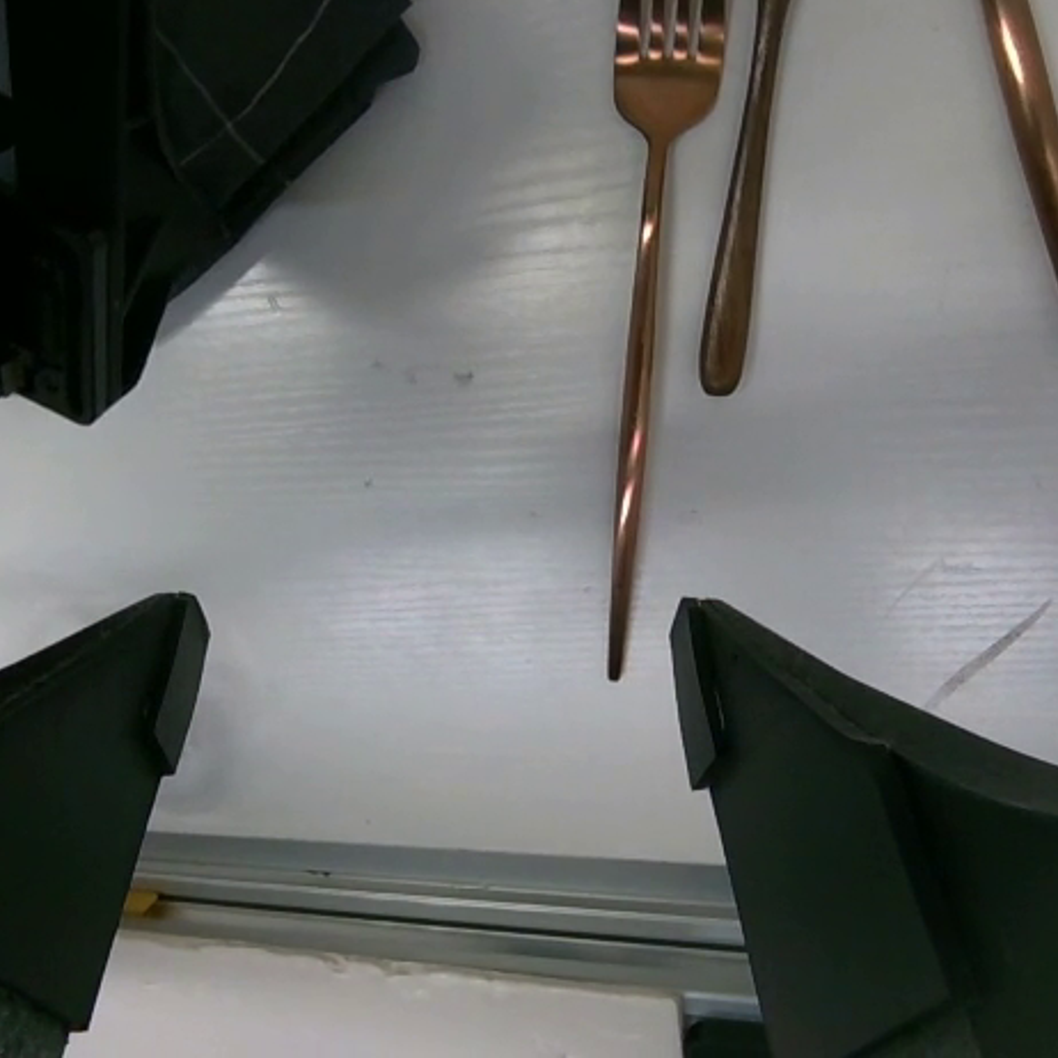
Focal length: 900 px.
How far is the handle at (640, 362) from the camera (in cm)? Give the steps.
Real size ≈ 15.6 cm
Endpoints: (615, 679), (658, 138)
Size in the image = √((658 − 615)² + (679 − 138)²) = 543 px
Distance = focal length × real size / size in the image = 900 × 15.6 / 543 = 25.9 cm
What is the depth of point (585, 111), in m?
0.235
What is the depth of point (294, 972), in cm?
34.8
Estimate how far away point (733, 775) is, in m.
0.123
